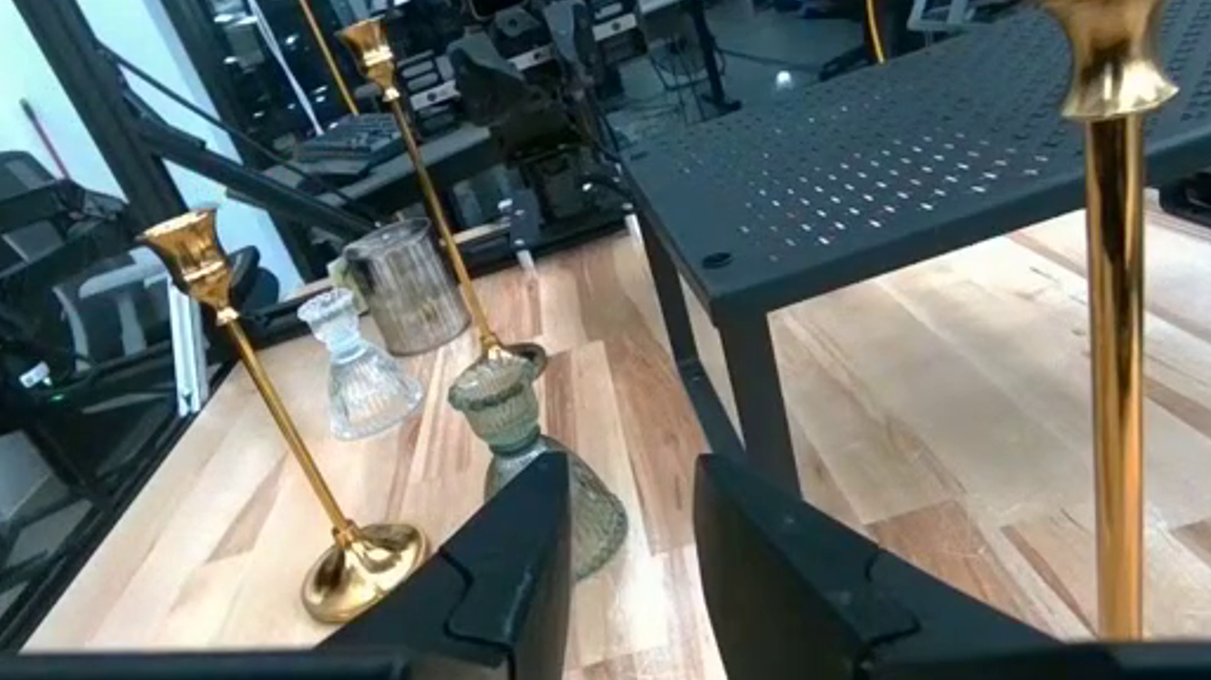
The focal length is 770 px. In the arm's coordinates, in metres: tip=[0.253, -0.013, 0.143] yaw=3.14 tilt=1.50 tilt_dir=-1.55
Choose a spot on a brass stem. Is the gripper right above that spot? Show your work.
Brass stem: at (1115, 135)
Where the gripper would land: below the image
Offset right in the image ~ 0.069 m
Offset up in the image ~ 0.005 m
Image right, in the arm's axes = (cos(yaw), sin(yaw)) = (cos(3.14), sin(3.14)) = (-1.000, 0.002)
Image up, in the arm's axes = (-sin(yaw), cos(yaw)) = (-0.002, -1.000)
Move = offset right * image right + offset up * image up = 0.069 * (-1.000, 0.002) + 0.005 * (-0.002, -1.000) = (-0.069, -0.005) m
Target = tip + move = (0.253, -0.013) + (-0.069, -0.005) = (0.184, -0.018) m
Distance to move = sqrt((-0.069)**2 + (-0.005)**2) = 0.069 m
Lined up (within 0.02 m)? 0.069 >= 0.02, so no
